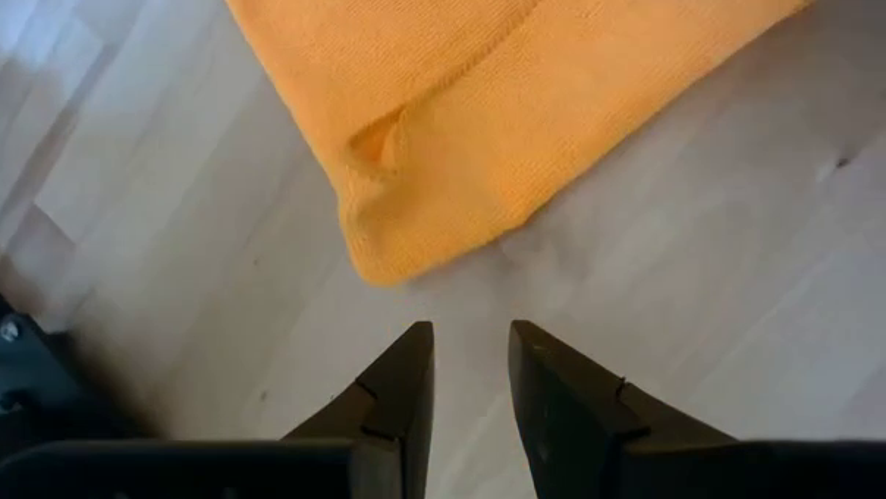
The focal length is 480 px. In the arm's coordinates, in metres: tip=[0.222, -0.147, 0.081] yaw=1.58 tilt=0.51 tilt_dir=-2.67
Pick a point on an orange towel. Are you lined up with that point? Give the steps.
Orange towel: at (464, 96)
Where the gripper would land: (500, 330)
Offset right in the image ≈ -0.012 m
Offset up in the image ≈ 0.100 m
Image right, in the arm's axes = (cos(yaw), sin(yaw)) = (cos(1.58), sin(1.58)) = (-0.009, 1.000)
Image up, in the arm's axes = (-sin(yaw), cos(yaw)) = (-1.000, -0.009)
Move = offset right × image right + offset up × image up = -0.012 × (-0.009, 1.000) + 0.100 × (-1.000, -0.009) = (-0.100, -0.013) m
Goal = tip + move = (0.222, -0.147) + (-0.100, -0.013) = (0.122, -0.160) m
Distance to move = √((-0.100)² + (-0.013)²) = 0.101 m
Lined up (within 0.02 m)? 0.101 ≥ 0.02, so no
